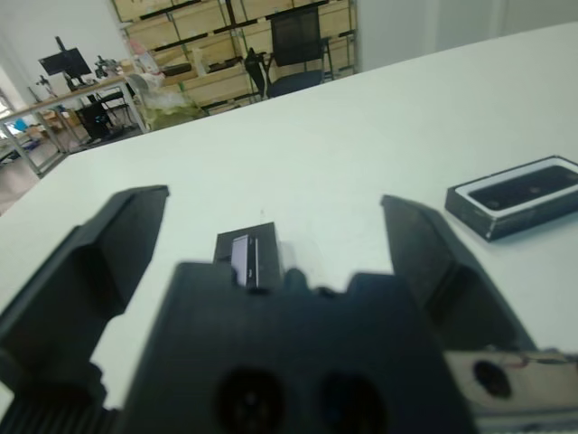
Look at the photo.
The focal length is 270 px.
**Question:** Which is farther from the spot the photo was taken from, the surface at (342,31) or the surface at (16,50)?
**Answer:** the surface at (16,50)

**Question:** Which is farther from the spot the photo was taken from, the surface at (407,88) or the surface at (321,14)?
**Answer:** the surface at (321,14)

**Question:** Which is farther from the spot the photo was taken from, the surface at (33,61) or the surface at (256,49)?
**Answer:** the surface at (33,61)

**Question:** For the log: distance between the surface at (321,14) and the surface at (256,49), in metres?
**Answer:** 0.72 metres

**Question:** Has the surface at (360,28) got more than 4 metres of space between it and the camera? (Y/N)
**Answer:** N

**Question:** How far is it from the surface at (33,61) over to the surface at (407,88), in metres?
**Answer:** 5.23 metres

